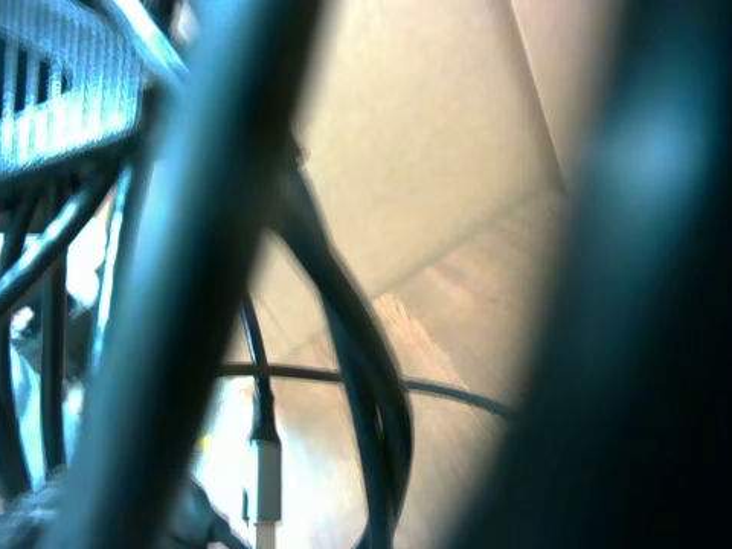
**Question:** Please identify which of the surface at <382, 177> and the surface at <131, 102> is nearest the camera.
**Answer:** the surface at <131, 102>

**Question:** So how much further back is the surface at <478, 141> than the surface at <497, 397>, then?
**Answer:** about 12 in

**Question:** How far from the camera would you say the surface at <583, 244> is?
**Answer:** about 32 in

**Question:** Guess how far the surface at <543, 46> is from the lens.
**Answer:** about 31 in

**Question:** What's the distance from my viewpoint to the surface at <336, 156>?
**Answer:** about 35 in

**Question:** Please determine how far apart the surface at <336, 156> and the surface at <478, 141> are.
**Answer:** about 11 in

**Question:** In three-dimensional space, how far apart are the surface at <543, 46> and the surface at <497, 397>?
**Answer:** about 21 in

